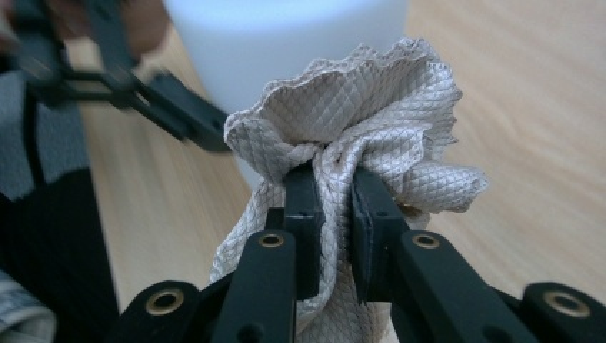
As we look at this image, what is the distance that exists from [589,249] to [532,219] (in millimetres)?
27

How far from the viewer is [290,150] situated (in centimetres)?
9.4

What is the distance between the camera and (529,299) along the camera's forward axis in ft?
0.175

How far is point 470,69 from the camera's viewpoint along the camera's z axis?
0.790ft

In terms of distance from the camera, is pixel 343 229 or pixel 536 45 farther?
pixel 536 45

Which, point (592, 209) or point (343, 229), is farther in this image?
point (592, 209)

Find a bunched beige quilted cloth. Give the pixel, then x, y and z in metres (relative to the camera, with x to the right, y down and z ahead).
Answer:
[358,122], at (0.018, -0.016, 0.100)

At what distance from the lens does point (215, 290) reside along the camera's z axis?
65mm

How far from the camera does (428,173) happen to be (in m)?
0.092

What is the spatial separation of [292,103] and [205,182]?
139mm

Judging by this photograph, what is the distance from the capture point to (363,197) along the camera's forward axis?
8.1 centimetres

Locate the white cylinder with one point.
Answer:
[286, 36]

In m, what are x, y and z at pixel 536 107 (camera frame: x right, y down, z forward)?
(0.162, -0.044, 0.211)

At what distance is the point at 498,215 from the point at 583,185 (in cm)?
5.5

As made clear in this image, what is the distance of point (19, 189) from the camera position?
43.22 inches

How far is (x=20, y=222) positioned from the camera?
0.273 metres

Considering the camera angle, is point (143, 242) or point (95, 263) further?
point (95, 263)

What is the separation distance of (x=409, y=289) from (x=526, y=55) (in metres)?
0.265

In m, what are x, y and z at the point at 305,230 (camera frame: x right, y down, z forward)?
(0.001, 0.014, 0.074)
